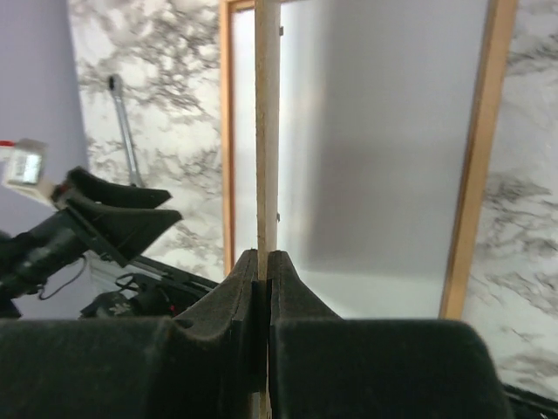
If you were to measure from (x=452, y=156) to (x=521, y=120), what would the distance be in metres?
0.07

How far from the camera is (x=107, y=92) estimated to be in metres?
0.66

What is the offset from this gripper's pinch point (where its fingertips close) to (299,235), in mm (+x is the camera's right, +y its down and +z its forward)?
(31, 13, 322)

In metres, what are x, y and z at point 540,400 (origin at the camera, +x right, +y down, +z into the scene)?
(0.263, 0.192, 0.345)

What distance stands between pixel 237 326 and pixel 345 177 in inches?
14.27

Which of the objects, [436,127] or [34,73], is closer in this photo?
[436,127]

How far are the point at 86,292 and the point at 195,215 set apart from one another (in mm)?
473

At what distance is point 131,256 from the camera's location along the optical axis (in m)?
0.39

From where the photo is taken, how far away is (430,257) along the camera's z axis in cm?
37.8

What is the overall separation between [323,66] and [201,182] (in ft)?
0.88

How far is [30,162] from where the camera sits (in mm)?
329

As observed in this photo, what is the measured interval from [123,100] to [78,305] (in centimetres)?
52.3

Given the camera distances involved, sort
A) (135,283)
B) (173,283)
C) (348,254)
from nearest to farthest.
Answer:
1. (348,254)
2. (173,283)
3. (135,283)

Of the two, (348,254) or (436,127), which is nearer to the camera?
(436,127)

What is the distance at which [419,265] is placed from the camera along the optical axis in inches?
15.21

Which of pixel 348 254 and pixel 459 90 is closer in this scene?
pixel 459 90

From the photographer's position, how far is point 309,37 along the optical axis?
403 millimetres

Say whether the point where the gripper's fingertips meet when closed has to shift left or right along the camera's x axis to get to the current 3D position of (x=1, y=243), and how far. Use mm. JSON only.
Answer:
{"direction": "left", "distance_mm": 286}

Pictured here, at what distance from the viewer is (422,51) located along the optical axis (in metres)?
0.34

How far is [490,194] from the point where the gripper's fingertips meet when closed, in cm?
28.2

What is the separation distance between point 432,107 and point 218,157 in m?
0.31

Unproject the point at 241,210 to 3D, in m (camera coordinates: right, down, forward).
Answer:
(-0.061, -0.001, 0.523)

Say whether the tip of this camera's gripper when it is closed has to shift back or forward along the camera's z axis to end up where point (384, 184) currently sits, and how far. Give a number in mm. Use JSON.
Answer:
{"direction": "forward", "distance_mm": 241}

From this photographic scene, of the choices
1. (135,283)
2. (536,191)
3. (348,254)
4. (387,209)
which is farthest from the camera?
(135,283)

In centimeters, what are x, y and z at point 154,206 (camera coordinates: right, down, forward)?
(-17.5, -0.7, 47.3)

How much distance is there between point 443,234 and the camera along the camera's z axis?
36.5 centimetres

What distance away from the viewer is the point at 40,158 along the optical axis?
1.101ft
